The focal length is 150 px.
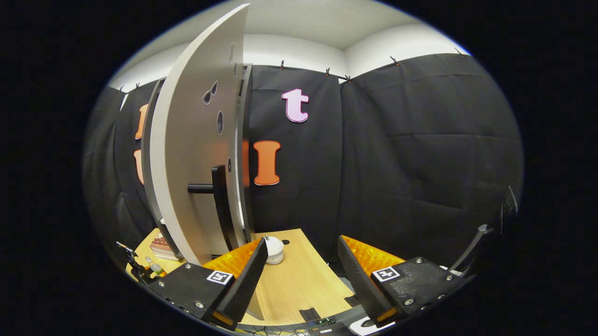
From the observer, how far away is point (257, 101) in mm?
380

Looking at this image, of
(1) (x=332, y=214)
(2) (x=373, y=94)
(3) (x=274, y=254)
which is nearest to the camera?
(3) (x=274, y=254)

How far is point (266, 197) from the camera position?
1.406 feet

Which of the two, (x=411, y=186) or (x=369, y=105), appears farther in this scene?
(x=369, y=105)

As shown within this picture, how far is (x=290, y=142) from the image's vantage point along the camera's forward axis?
431 millimetres

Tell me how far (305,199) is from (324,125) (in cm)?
27.8

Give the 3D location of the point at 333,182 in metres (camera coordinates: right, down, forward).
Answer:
(0.116, 0.041, 0.492)

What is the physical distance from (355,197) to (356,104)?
1.156ft

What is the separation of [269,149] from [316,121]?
180mm

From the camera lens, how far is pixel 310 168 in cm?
46.0

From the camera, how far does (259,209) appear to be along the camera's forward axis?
426mm

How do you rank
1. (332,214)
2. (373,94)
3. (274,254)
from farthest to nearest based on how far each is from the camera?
(332,214) > (373,94) > (274,254)

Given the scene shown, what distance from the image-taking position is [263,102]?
0.387m

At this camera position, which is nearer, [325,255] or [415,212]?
[415,212]

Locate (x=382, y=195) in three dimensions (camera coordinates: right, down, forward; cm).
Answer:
(22.4, 7.2, 35.4)

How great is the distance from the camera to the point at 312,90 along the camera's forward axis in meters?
0.433

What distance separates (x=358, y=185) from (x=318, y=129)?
23.2 centimetres

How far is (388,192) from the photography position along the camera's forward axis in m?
0.334

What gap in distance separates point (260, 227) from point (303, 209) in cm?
15.6

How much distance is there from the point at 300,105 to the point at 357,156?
254 mm

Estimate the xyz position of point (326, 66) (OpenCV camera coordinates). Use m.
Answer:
(0.147, -0.659, 0.615)

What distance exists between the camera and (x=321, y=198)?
485mm

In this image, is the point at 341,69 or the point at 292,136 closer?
the point at 292,136
